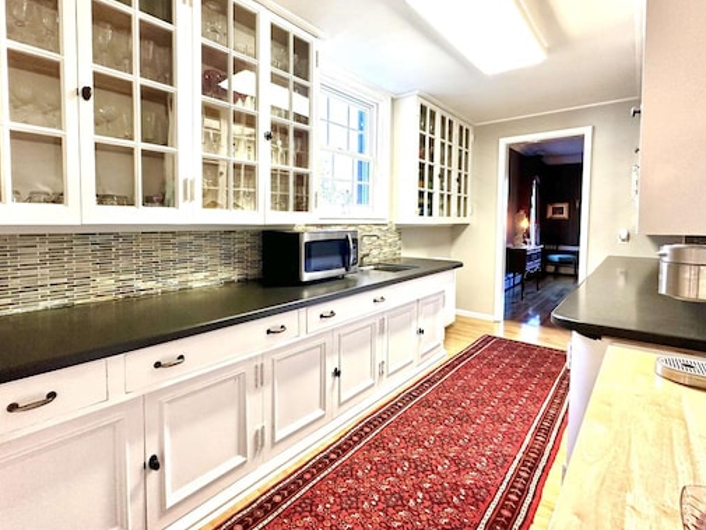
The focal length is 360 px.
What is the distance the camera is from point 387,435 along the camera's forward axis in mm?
2060

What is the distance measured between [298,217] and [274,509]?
4.49ft

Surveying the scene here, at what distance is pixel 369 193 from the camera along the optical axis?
329 cm

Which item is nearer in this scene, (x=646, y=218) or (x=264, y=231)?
(x=646, y=218)

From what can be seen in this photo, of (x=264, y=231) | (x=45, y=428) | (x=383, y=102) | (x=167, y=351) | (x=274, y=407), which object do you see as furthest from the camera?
(x=383, y=102)

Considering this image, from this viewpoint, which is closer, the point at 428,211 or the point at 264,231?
the point at 264,231

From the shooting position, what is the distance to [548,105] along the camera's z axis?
11.8 ft

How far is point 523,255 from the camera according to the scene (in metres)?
5.70

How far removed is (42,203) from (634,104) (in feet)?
14.9

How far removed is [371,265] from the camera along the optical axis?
3.21 meters

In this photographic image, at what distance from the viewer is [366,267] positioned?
2998 mm

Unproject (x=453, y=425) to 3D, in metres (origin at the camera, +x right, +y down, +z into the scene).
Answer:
(0.56, 0.90, 2.18)

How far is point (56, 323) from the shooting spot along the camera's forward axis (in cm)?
124

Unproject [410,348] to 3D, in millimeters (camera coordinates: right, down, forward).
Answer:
(411, 602, 2756)

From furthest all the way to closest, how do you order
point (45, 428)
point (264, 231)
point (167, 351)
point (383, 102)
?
point (383, 102), point (264, 231), point (167, 351), point (45, 428)

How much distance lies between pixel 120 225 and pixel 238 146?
2.14 feet

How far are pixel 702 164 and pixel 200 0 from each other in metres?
1.83

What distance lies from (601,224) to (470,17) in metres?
2.85

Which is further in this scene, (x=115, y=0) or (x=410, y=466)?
(x=410, y=466)

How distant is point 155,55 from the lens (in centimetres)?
142

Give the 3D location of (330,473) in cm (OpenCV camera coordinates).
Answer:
(-11, 95, 175)

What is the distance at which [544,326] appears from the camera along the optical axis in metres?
4.21

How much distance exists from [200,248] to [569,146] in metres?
6.64
